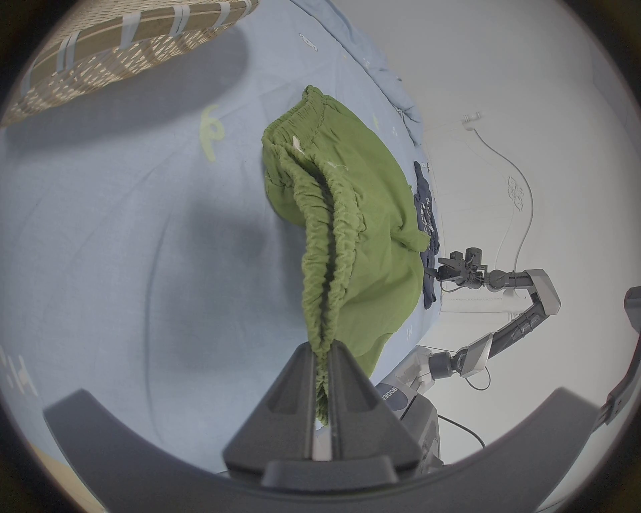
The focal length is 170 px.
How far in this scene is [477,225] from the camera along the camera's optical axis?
2.587 feet

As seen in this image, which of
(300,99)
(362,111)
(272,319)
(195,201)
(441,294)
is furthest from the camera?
(441,294)

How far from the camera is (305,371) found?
6.7 centimetres

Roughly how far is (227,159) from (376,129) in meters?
0.41

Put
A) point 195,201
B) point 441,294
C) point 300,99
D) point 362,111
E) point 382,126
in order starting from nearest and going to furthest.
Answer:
1. point 195,201
2. point 300,99
3. point 362,111
4. point 382,126
5. point 441,294

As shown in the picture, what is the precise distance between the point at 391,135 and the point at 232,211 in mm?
563

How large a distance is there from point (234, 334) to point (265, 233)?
8.0 centimetres

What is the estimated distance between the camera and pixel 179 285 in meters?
0.09

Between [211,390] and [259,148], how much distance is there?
19.5 cm

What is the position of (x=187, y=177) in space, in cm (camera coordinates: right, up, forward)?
(-9.0, 5.4, 9.2)

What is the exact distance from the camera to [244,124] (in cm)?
12.1

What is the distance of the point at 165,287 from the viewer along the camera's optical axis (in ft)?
0.26

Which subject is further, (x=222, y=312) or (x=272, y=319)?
(x=272, y=319)

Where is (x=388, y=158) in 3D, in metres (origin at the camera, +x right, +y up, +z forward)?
(0.102, 0.149, 0.231)

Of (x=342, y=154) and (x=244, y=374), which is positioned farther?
(x=342, y=154)

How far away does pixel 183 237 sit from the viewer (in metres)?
0.09

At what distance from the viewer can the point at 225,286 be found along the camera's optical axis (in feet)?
0.35

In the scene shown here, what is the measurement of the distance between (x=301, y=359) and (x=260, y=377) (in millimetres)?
75

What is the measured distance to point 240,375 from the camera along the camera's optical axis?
4.15 inches

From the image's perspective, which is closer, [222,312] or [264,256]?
[222,312]

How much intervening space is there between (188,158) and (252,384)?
17.4cm

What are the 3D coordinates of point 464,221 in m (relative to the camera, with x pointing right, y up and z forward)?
(0.866, 0.212, 0.845)

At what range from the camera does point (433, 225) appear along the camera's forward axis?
739mm
